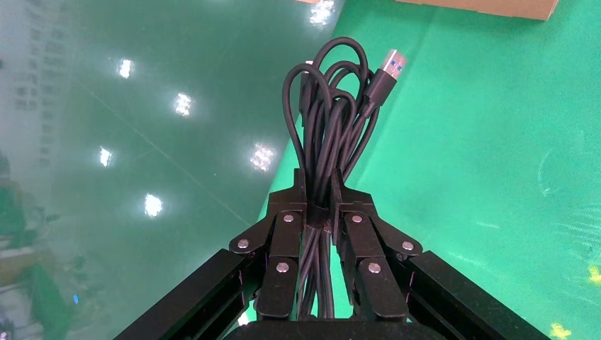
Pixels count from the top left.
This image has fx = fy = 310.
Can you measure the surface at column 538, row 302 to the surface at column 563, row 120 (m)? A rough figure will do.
around 0.17 m
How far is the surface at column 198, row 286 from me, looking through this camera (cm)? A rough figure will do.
around 9 cm
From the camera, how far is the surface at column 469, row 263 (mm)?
around 314 mm
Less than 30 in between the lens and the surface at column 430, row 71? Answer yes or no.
yes
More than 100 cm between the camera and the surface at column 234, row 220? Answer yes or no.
no
